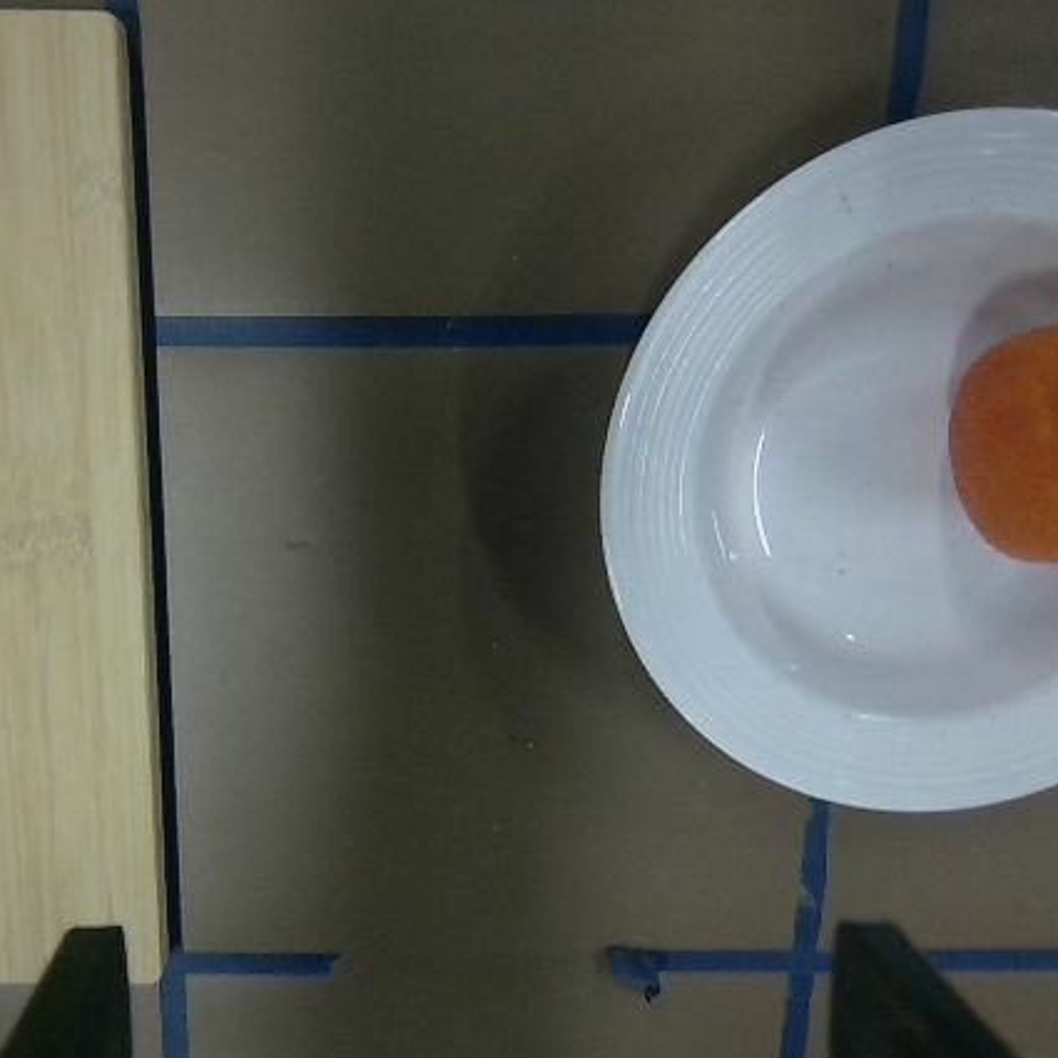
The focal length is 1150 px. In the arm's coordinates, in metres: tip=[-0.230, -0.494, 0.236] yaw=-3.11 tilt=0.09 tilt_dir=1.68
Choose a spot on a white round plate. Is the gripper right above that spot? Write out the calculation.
White round plate: pixel (817, 608)
Going straight down, the gripper lands at: (415, 564)
Error right in the picture: about 0.136 m
Error up in the picture: about -0.017 m
Picture right, in the arm's axes = (cos(yaw), sin(yaw)) = (cos(-3.11), sin(-3.11)) = (-1.000, -0.032)
Picture up, in the arm's axes = (-sin(yaw), cos(yaw)) = (0.032, -1.000)
Move = error right * picture right + error up * picture up = 0.136 * (-1.000, -0.032) + (-0.017) * (0.032, -1.000) = (-0.137, 0.013) m
Target = tip + move = (-0.230, -0.494) + (-0.137, 0.013) = (-0.367, -0.481) m
Length of the move = sqrt((-0.137)^2 + 0.013^2) = 0.138 m
Lined up (within 0.02 m)? 0.138 >= 0.02, so no
